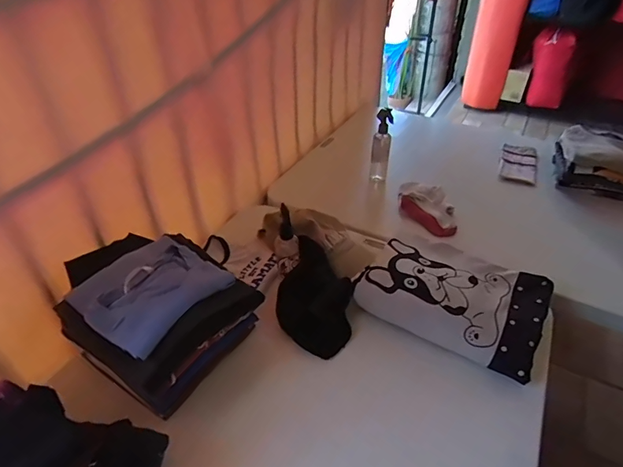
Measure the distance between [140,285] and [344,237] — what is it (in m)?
0.434

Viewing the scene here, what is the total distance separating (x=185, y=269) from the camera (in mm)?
662

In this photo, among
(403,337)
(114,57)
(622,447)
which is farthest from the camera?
(622,447)

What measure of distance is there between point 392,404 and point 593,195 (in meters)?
0.814

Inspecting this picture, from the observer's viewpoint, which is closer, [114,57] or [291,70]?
[114,57]

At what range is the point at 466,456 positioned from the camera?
72.4 cm

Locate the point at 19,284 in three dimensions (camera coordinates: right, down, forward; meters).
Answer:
(-0.450, 0.078, 0.636)

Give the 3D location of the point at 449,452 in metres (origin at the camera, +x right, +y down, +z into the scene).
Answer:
(0.246, 0.389, 0.734)

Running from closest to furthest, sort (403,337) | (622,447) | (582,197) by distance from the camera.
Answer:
(403,337) → (582,197) → (622,447)

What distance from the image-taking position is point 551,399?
1437 mm

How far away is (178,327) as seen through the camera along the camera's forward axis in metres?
0.594

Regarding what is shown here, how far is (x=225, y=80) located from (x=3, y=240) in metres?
0.525

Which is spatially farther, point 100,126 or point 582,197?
point 582,197

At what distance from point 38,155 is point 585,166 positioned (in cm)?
121.8

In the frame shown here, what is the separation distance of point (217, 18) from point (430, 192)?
25.72 inches

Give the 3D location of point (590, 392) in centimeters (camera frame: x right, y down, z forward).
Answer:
(96.7, 55.0, 143.1)

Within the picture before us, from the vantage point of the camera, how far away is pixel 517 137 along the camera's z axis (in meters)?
1.407

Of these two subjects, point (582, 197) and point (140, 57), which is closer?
point (140, 57)

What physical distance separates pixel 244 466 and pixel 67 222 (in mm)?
531

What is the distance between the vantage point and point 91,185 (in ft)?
2.246

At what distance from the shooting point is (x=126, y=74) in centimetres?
66.0

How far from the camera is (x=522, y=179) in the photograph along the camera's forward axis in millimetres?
1165

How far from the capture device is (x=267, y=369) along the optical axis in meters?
0.797
